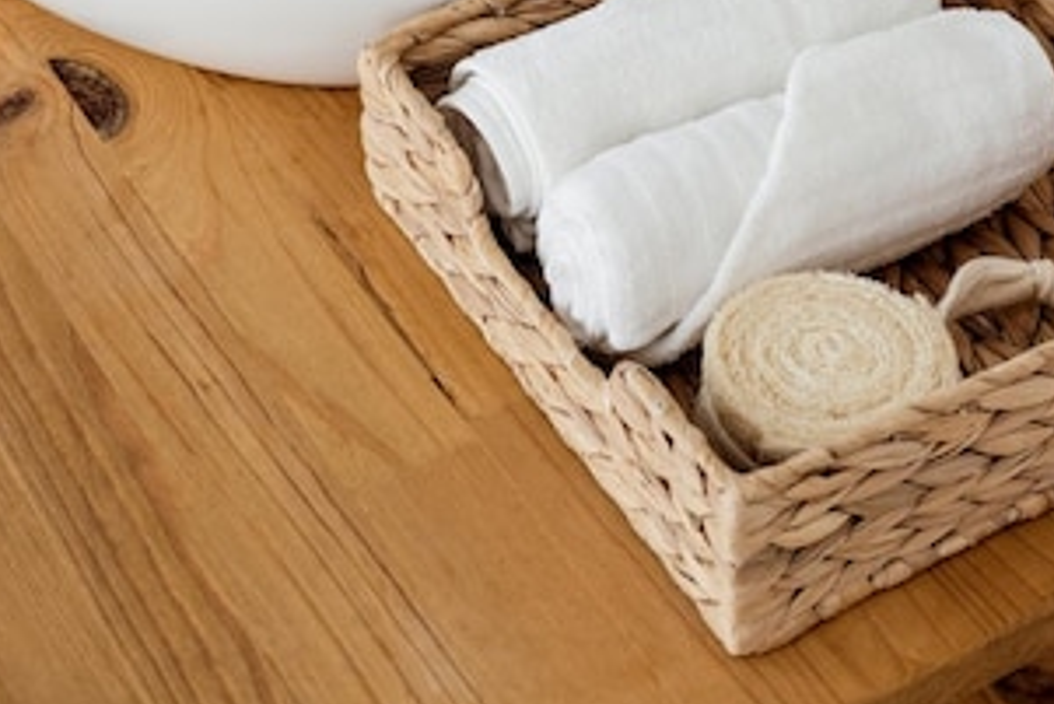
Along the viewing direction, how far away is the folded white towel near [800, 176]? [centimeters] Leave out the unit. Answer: 129
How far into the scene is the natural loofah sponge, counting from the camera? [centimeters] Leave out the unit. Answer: 125
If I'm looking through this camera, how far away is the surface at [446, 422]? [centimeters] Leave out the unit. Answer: 130
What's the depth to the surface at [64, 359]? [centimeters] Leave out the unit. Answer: 132
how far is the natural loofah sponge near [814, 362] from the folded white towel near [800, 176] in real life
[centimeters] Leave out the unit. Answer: 6
